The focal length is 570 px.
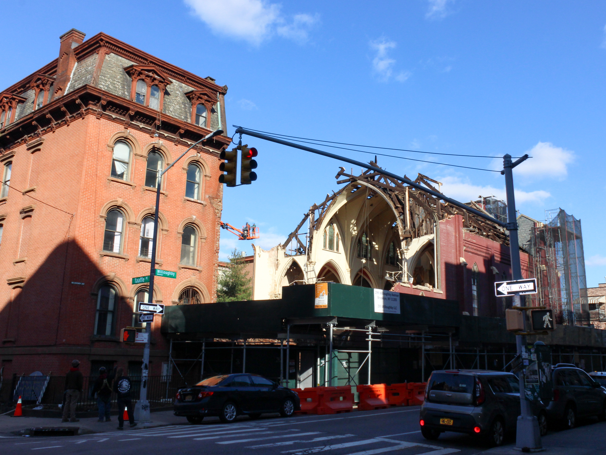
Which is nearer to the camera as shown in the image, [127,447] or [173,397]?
[127,447]

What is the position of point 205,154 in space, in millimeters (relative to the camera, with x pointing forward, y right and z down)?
(29611, -5130, -3800)

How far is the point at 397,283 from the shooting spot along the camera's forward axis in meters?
31.9

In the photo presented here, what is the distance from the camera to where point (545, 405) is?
1445 centimetres

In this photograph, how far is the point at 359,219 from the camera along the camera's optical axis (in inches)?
1799

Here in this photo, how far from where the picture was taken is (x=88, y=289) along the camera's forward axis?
948 inches

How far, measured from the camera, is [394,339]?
28.6 meters

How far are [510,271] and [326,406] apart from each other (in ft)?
84.3

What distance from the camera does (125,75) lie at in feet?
89.6

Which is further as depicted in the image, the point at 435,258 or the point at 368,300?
the point at 435,258

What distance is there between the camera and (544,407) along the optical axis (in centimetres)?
1418

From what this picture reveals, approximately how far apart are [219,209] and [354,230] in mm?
17957

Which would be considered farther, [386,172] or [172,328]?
[172,328]

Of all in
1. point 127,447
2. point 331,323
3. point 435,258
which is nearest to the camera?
point 127,447

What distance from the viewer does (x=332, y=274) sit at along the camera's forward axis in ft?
153

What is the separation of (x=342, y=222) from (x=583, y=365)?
20766mm

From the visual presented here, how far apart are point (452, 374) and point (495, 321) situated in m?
19.5

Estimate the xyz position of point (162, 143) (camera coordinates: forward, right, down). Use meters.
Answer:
(27.84, -6.92, -4.14)

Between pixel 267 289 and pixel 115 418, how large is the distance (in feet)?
74.5

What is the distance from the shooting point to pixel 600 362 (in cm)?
4630

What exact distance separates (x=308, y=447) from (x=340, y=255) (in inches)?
1293

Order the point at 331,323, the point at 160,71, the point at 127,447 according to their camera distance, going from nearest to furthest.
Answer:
the point at 127,447, the point at 331,323, the point at 160,71

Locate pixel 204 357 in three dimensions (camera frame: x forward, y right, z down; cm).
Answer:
(2722, -473, 627)
